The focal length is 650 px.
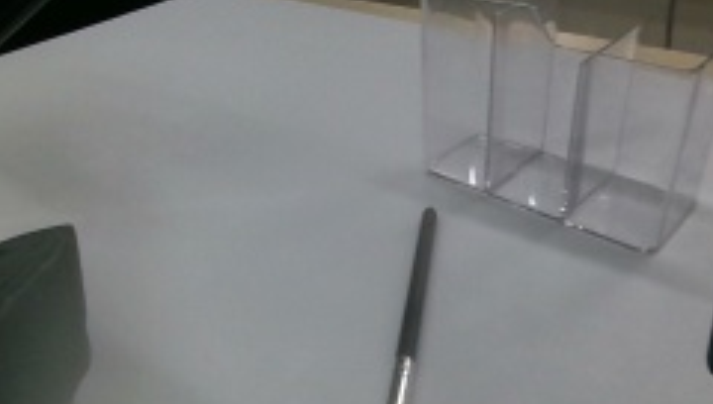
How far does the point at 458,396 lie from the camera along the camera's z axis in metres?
0.23

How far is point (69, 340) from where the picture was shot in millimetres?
83

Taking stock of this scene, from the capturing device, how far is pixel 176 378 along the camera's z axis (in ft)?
0.78

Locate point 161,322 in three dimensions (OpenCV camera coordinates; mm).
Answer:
(-81, 50, 264)

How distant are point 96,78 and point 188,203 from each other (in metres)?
0.23

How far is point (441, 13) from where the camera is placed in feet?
0.98

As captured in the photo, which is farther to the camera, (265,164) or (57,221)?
(265,164)

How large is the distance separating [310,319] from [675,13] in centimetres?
20.3

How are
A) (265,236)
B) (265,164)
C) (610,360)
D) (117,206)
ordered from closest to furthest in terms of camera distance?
(610,360), (265,236), (117,206), (265,164)

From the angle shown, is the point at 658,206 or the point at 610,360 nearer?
the point at 610,360

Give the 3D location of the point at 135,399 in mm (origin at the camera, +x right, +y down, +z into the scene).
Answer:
(-80, 72, 231)

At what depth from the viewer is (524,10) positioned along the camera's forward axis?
27.0 cm

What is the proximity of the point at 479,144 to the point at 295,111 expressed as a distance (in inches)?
6.10

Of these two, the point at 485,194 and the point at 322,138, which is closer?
the point at 485,194

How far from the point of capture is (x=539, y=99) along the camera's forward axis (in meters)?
0.28

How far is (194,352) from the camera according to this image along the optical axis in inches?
9.82

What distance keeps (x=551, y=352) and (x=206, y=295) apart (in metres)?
0.14

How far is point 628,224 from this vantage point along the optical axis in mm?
283

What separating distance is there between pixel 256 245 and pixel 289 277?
0.104 ft

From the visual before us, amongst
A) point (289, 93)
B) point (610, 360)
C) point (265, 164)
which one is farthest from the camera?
point (289, 93)

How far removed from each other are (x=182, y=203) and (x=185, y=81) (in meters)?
0.18

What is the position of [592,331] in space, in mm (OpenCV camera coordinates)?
(89, 49, 247)

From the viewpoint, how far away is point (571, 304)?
260mm
